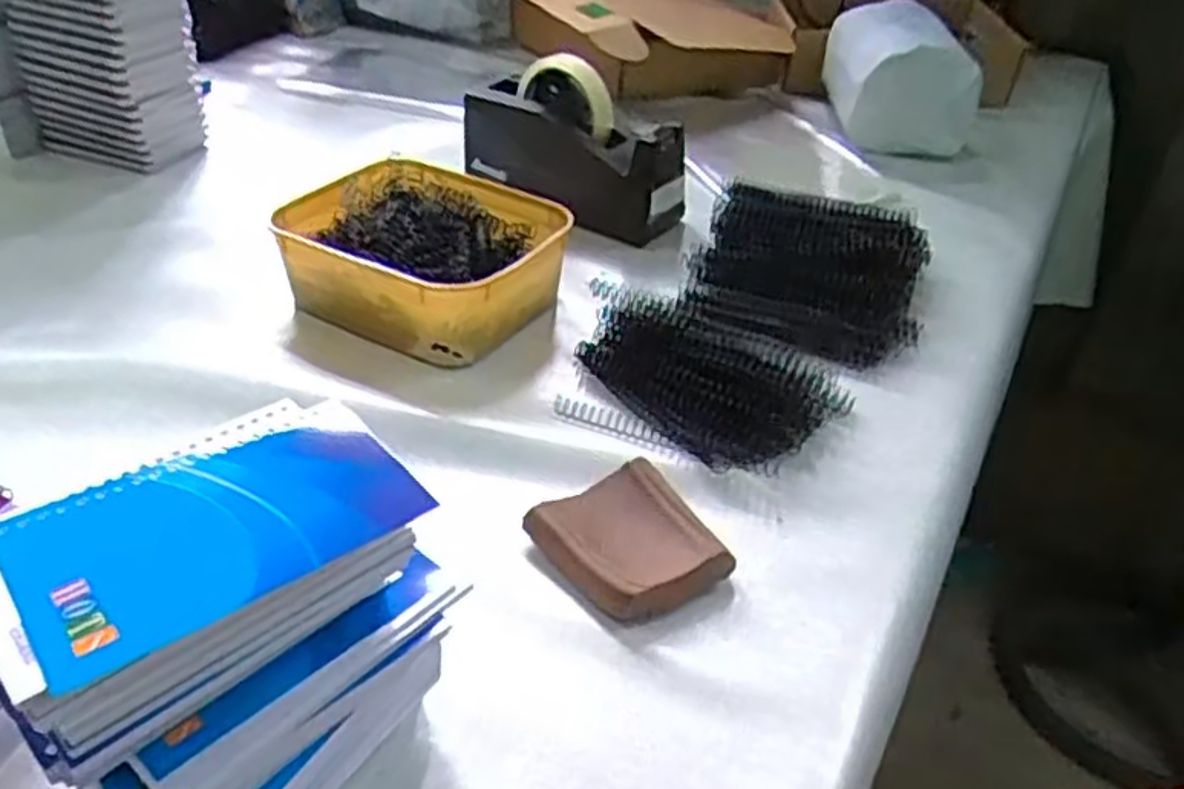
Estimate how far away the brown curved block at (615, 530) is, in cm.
49.9
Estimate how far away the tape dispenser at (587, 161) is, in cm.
81.0
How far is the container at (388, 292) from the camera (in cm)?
69.5
